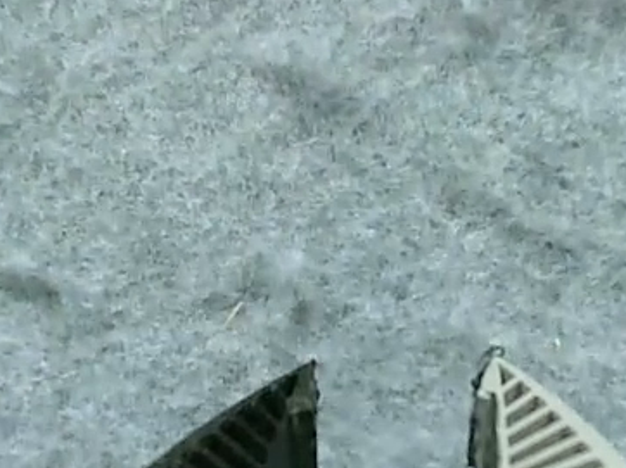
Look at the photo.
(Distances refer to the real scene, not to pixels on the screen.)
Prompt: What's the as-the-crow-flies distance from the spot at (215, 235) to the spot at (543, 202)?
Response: Around 0.061 meters.

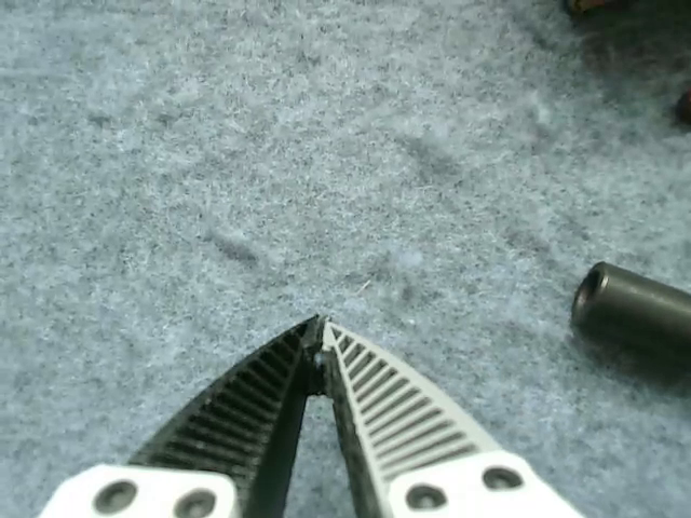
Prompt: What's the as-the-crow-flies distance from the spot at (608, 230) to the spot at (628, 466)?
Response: Around 0.063 meters.

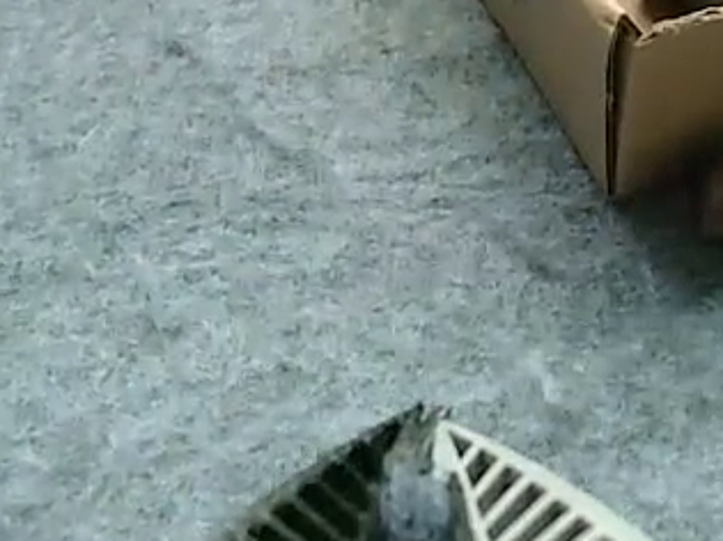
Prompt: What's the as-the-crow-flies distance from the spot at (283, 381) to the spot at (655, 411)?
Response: Around 0.067 meters.

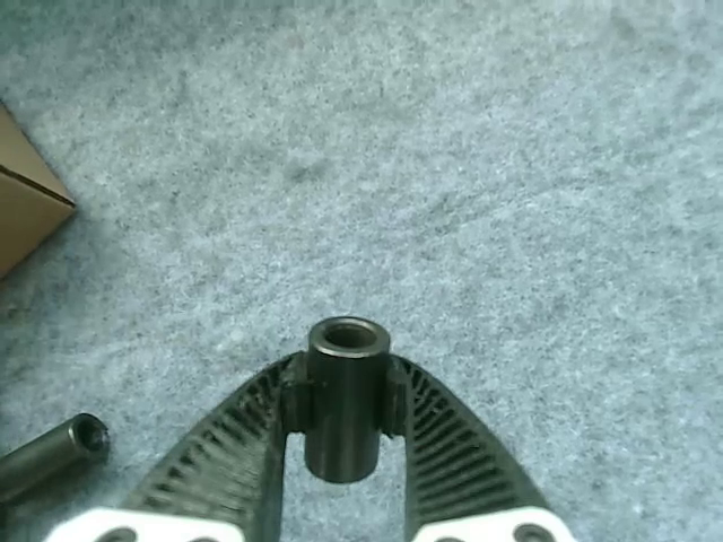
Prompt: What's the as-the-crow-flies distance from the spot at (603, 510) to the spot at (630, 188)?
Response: Around 0.104 meters.

